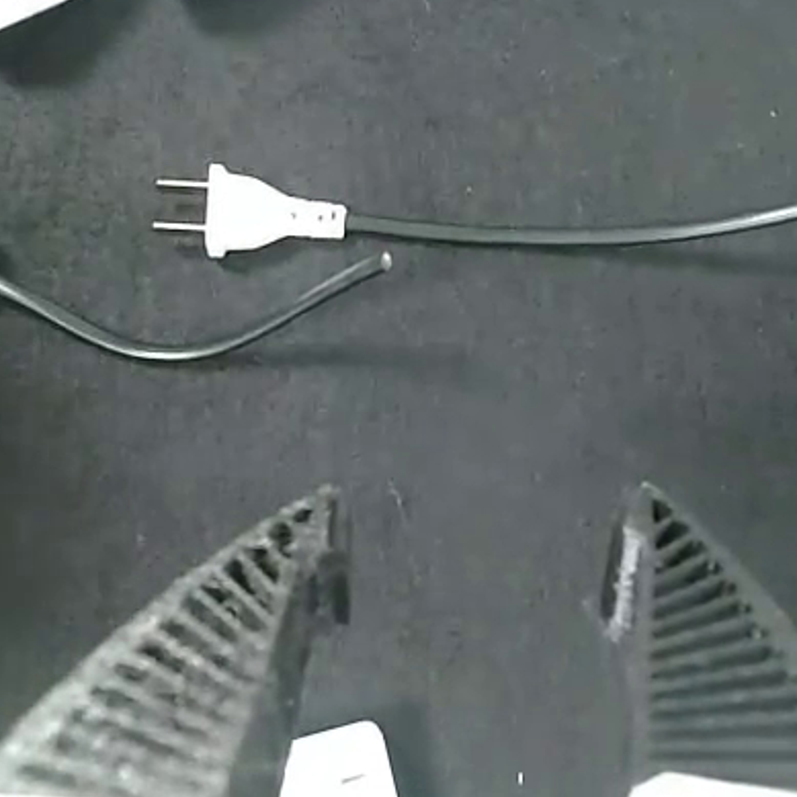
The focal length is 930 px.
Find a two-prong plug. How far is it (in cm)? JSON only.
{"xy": [250, 218], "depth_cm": 25.7}
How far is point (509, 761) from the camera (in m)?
0.239
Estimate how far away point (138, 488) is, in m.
0.249
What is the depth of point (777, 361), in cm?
26.0
